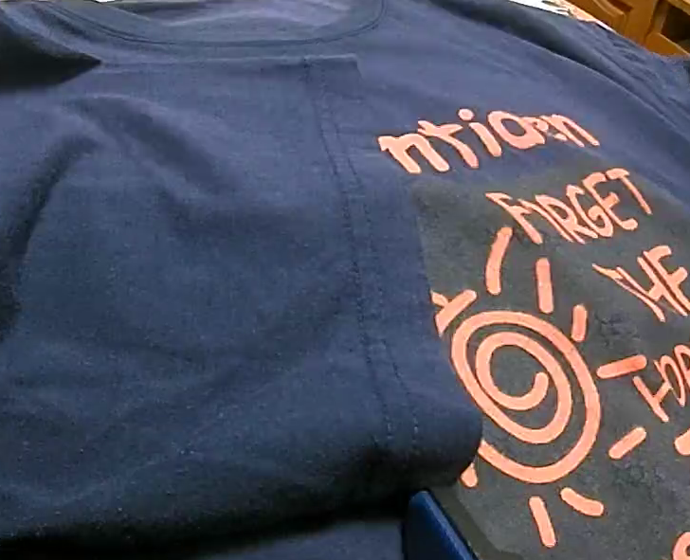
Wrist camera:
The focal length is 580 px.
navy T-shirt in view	Yes.
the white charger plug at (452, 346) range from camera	No white charger plug visible.
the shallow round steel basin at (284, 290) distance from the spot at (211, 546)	Not in the image.
